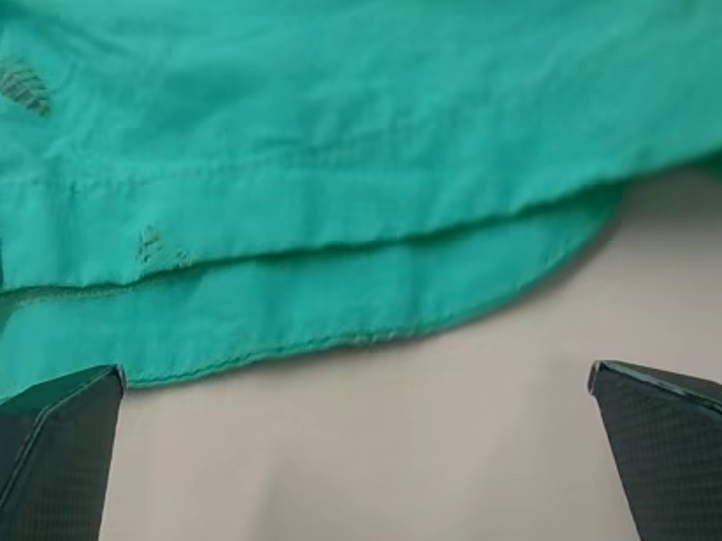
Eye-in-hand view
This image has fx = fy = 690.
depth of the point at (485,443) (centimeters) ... 12.4
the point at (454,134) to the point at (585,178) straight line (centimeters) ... 2.7
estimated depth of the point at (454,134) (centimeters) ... 14.3
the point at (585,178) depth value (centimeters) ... 13.4
